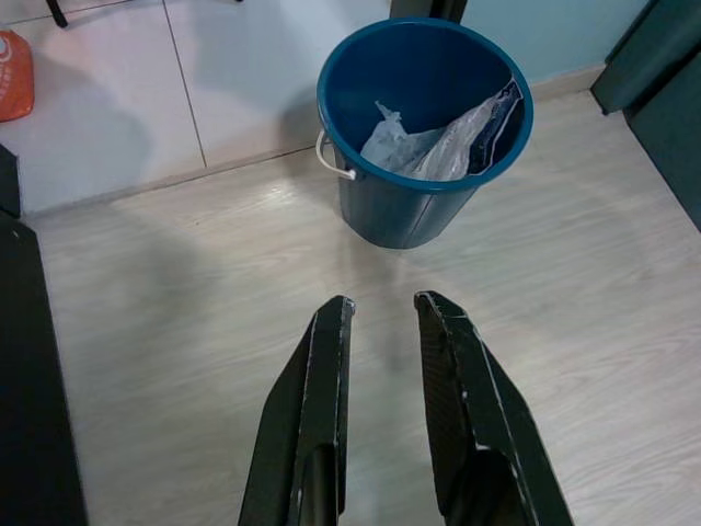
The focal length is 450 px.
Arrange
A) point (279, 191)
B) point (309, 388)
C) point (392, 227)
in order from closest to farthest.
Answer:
1. point (309, 388)
2. point (392, 227)
3. point (279, 191)

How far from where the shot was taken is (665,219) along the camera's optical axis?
88.3 cm

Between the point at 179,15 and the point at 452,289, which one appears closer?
the point at 452,289

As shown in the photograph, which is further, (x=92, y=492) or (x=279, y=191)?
(x=279, y=191)

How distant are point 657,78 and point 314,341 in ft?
3.478

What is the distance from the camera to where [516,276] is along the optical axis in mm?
826

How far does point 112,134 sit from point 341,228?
50.8 centimetres

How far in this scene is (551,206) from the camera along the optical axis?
0.882 meters

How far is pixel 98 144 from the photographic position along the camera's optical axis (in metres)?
0.890

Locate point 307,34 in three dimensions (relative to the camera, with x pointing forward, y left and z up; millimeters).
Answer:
(1026, 109, 523)

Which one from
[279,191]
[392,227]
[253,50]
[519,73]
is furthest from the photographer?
[253,50]

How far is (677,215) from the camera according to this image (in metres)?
0.889

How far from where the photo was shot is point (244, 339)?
0.778 m

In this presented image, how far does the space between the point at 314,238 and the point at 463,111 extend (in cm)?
34.5

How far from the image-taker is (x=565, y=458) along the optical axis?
2.393ft

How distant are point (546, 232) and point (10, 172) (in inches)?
40.31

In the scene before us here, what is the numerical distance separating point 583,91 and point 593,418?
698 mm

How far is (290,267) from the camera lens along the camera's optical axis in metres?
0.820

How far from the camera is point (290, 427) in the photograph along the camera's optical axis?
2.67 inches

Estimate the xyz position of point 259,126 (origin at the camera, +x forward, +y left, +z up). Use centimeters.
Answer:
(92.3, 19.7, 27.9)

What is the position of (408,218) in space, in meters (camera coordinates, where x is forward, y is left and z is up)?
(0.680, -0.081, 0.065)

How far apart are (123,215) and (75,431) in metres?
0.383

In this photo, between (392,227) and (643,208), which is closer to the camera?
(392,227)
